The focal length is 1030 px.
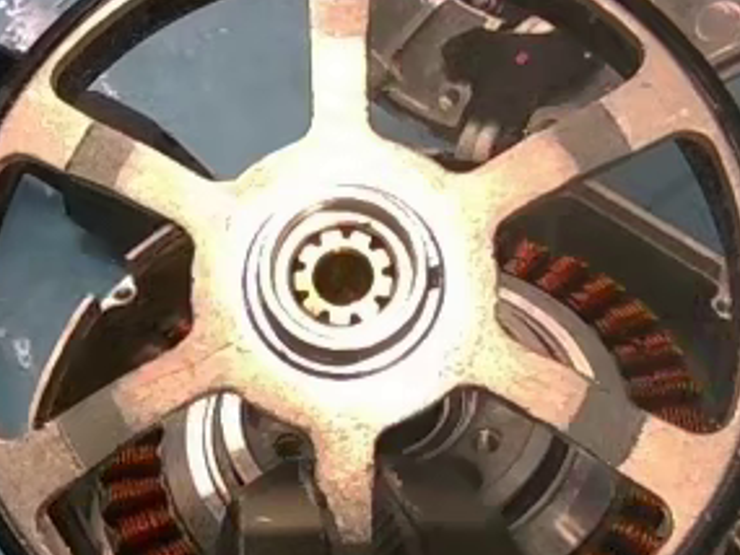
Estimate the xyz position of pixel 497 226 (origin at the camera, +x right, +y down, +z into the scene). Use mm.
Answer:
(12, -4, 100)

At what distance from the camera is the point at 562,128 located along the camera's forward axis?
10.0cm

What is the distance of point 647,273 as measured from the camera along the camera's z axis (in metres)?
0.123

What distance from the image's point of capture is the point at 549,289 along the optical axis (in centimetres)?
11.8

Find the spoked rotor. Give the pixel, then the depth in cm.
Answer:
[362, 278], 9.9 cm

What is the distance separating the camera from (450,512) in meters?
0.082

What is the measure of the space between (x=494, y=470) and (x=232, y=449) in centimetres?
2.7

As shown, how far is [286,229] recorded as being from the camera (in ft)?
0.325

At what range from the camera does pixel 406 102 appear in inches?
6.22

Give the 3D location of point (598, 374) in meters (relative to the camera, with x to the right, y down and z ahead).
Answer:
(0.023, 0.010, 0.109)

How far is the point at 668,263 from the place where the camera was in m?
0.118

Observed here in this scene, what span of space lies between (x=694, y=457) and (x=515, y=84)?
0.233 feet

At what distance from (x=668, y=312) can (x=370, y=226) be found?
38 millimetres

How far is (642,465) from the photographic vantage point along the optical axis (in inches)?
3.78

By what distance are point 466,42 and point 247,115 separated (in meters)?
0.084
